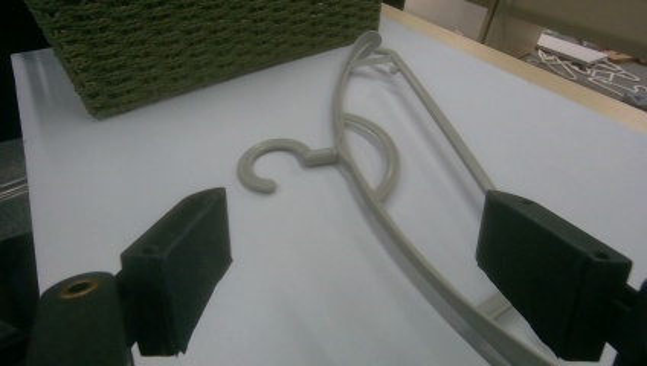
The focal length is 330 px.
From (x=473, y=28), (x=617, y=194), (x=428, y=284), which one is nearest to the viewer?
(x=428, y=284)

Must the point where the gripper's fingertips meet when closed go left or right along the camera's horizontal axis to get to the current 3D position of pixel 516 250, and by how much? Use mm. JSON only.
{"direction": "right", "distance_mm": 39}

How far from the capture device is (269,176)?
274 mm

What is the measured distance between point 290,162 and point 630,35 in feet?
5.21

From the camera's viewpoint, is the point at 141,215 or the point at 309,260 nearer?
the point at 309,260

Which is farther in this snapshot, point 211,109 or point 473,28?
point 473,28

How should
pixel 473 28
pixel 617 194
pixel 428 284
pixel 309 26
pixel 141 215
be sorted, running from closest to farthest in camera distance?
pixel 428 284 → pixel 141 215 → pixel 617 194 → pixel 309 26 → pixel 473 28

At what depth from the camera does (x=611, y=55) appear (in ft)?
6.20

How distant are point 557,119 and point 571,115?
21 millimetres

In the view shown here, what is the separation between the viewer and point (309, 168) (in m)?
0.28

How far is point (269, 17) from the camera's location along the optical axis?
1.203 feet

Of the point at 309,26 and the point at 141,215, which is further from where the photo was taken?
the point at 309,26

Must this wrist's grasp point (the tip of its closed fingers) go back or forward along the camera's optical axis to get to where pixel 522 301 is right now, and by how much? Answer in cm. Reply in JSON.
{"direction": "back", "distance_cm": 3.3}

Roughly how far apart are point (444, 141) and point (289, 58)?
0.22 m

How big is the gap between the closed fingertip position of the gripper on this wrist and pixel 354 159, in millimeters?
182

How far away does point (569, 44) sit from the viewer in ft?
6.44

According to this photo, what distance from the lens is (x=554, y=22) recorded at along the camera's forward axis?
1.40 m

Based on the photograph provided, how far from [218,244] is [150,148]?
248 millimetres

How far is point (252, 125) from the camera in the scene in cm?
32.3

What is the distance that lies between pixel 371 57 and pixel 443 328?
0.35 m

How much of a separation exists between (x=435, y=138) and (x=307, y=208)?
148 mm

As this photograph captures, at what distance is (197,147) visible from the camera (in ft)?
0.98

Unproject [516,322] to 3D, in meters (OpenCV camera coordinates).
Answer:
(0.113, 0.082, 0.193)

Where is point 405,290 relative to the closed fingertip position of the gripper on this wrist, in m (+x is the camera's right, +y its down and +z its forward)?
(0.042, 0.061, 0.094)

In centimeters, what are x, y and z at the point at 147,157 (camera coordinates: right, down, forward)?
(-15.3, -2.2, 28.8)

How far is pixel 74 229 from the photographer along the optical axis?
0.23 metres

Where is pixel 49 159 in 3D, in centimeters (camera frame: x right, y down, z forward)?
(-23.7, -2.0, 28.6)
